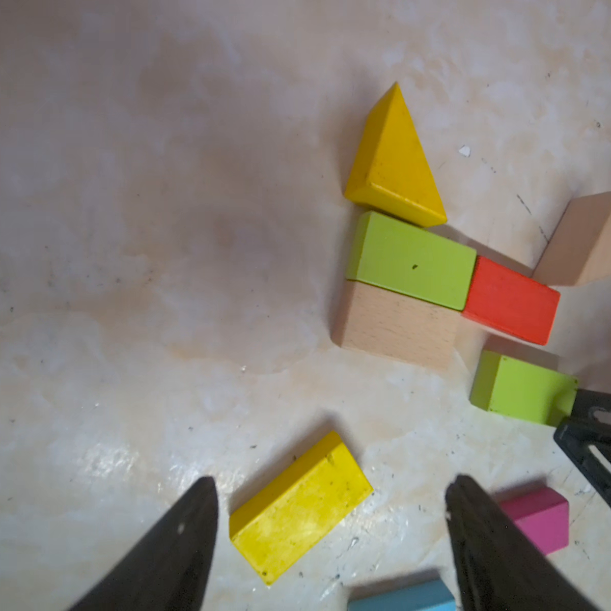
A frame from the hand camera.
Suppose a tracker confused the two and placed the tan block at pixel (399, 327) at the red block at pixel (511, 304)'s location. In the image, is its error toward the right or left?
Answer:
Right
In which direction, right or left, would the red block at pixel (511, 304) travel across the frame if it were taken away from the middle?
Answer:
Right
